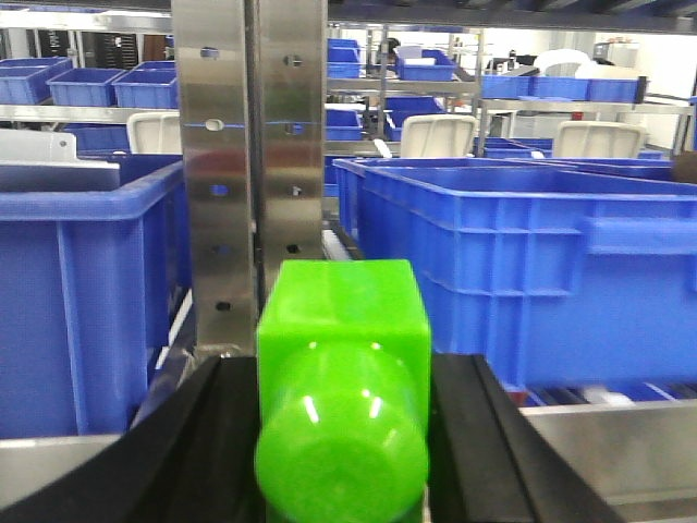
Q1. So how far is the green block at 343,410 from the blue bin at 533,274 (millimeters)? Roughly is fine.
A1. 381 millimeters

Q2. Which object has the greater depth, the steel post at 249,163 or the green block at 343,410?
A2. the steel post

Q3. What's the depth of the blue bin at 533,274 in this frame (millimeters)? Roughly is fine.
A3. 430 millimeters

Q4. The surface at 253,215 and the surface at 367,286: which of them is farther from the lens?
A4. the surface at 253,215

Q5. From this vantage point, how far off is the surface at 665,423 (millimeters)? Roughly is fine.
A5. 432 millimeters

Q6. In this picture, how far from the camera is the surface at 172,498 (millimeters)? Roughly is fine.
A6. 74 millimeters

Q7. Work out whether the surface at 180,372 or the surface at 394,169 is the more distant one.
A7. the surface at 394,169

